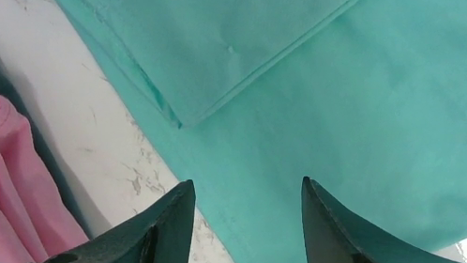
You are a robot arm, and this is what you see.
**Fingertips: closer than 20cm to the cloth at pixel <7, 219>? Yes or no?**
Yes.

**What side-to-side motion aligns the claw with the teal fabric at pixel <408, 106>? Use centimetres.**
10.2 right

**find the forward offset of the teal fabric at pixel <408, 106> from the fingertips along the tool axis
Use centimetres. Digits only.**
8.4

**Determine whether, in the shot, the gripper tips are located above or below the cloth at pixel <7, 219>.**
Above.

